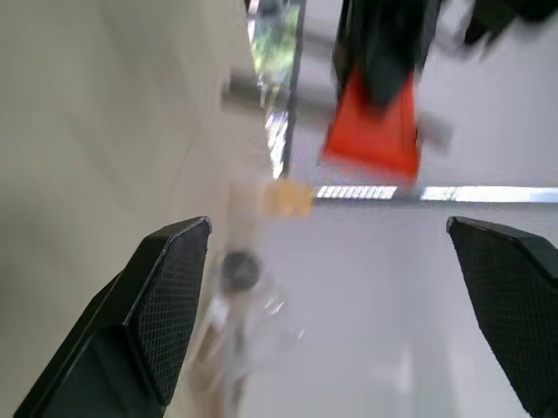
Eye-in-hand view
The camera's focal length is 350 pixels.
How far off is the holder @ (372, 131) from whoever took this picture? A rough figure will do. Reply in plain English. In camera coordinates, the holder @ (372, 131) has a depth of 12cm.
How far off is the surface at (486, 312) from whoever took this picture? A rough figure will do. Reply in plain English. In camera coordinates, the surface at (486, 312) has a depth of 8cm.
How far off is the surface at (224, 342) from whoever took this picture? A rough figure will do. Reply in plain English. In camera coordinates, the surface at (224, 342) has a depth of 41cm.
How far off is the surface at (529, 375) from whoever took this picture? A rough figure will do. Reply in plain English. In camera coordinates, the surface at (529, 375) has a depth of 7cm.
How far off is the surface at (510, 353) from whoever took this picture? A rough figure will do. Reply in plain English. In camera coordinates, the surface at (510, 353) has a depth of 7cm.
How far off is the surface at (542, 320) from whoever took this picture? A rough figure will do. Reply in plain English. In camera coordinates, the surface at (542, 320) has a depth of 6cm.
